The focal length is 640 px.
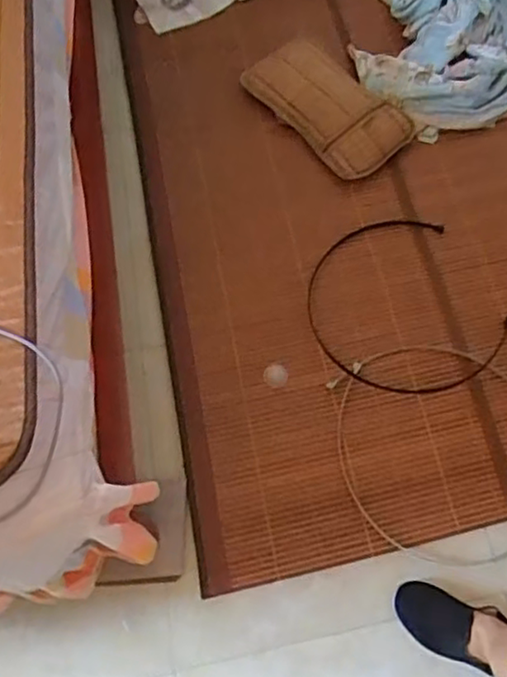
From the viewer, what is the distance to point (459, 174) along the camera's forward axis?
1.45 meters

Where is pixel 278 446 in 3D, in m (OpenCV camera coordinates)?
(0.051, 0.209, 1.290)

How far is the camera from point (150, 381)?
1.35 meters

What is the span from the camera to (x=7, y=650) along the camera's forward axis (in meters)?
1.13

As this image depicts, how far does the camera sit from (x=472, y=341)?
1.31 metres

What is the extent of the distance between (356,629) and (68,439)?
25.50 inches

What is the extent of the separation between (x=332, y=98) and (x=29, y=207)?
919 millimetres

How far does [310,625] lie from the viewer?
46.11 inches

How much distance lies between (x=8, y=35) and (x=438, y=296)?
948mm

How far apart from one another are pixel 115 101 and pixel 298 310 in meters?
0.80

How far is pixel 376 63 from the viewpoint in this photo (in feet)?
4.99

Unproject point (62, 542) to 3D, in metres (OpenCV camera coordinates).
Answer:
(-0.228, 0.242, 0.818)

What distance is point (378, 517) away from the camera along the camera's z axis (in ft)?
4.00

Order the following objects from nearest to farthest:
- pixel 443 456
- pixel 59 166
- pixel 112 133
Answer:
pixel 59 166 < pixel 443 456 < pixel 112 133

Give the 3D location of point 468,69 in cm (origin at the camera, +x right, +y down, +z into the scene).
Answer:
(50.3, -62.9, 142.2)

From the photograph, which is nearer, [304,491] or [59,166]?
[59,166]

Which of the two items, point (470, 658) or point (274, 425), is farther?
point (274, 425)

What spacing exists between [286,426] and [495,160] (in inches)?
31.07

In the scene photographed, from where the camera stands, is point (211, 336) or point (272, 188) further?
point (272, 188)

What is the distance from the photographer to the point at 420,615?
113.4cm

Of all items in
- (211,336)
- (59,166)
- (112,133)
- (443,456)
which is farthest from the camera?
(112,133)

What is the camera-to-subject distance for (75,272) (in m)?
1.04

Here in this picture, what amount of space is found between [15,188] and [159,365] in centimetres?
58.7
